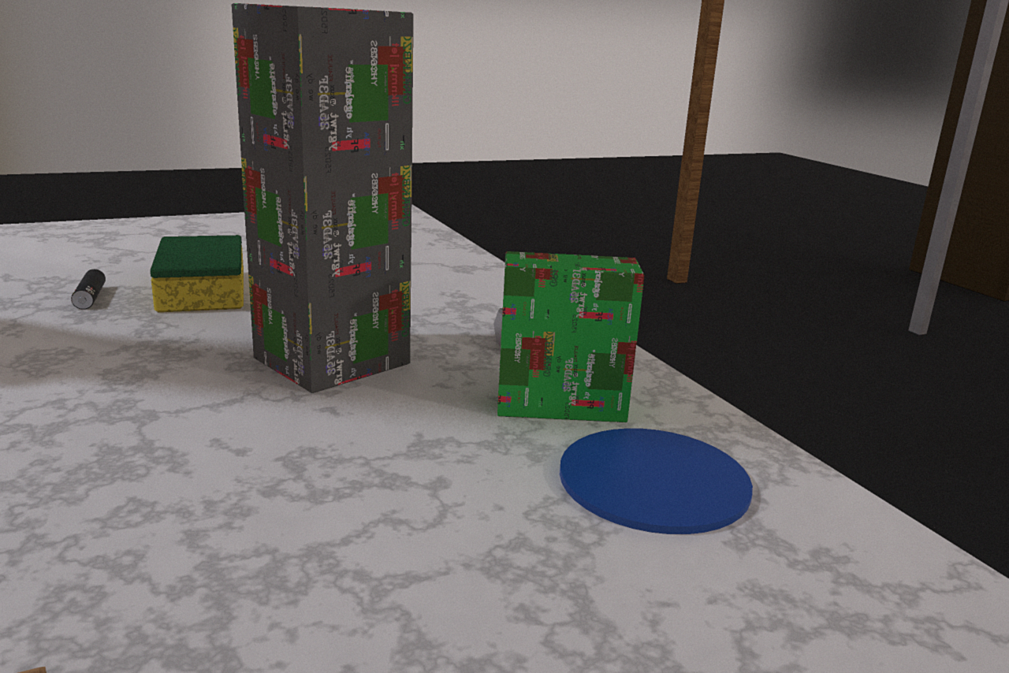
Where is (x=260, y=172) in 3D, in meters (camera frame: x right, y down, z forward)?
(-0.132, -0.089, 0.455)

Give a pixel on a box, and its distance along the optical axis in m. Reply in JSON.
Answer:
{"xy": [326, 187], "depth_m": 0.436}

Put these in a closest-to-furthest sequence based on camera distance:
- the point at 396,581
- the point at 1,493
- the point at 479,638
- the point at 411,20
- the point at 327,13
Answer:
the point at 479,638
the point at 396,581
the point at 1,493
the point at 327,13
the point at 411,20

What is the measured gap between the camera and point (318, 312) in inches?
17.95

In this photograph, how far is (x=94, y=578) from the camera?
312mm

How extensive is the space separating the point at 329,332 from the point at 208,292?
0.525 ft

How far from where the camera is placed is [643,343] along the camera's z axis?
237.7cm

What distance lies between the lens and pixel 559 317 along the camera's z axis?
0.43 meters

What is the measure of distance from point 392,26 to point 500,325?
0.20m

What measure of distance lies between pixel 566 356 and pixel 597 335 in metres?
0.02

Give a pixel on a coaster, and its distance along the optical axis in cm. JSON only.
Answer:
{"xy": [656, 481], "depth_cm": 39.1}

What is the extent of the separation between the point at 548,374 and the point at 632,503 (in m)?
0.10

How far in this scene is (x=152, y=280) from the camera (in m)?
0.57

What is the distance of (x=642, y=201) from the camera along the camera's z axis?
4251 millimetres

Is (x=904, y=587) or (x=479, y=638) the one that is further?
(x=904, y=587)

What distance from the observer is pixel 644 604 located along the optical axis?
0.32 m

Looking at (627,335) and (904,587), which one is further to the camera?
(627,335)

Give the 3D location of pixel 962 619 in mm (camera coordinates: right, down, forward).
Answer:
(173, 106, 316)

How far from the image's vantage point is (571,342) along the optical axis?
17.24 inches
